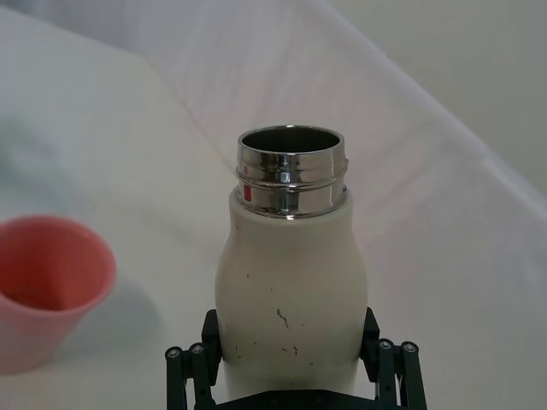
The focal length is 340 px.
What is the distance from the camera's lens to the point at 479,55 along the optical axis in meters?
0.45

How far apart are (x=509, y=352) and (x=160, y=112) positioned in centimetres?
63.3

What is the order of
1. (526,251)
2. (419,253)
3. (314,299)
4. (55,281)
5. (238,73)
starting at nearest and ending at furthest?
(314,299), (55,281), (526,251), (419,253), (238,73)

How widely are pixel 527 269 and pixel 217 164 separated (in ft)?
1.54

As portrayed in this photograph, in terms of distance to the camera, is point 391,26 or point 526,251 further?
point 391,26

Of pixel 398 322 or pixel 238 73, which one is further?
pixel 238 73

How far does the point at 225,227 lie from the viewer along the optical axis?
0.47 metres

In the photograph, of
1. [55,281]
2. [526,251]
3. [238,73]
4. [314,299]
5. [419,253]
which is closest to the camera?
[314,299]

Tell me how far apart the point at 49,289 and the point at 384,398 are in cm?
22.6

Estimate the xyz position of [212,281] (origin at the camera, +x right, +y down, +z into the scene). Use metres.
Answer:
(-0.070, 0.079, 0.373)

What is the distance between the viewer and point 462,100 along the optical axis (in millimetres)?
461

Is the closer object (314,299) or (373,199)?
(314,299)

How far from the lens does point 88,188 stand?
358 millimetres

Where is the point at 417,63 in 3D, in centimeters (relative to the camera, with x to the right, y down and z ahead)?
(20.6, -21.4, 48.6)

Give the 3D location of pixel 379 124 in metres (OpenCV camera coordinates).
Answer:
(0.143, -0.119, 0.463)

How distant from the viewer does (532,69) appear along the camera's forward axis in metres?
0.42

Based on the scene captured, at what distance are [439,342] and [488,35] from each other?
0.42m

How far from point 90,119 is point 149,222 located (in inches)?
7.48

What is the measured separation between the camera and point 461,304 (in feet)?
1.43

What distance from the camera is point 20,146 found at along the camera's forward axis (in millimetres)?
341

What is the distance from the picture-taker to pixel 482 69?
0.45 m

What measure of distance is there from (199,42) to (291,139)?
1.869 ft

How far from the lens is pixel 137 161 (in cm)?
44.8
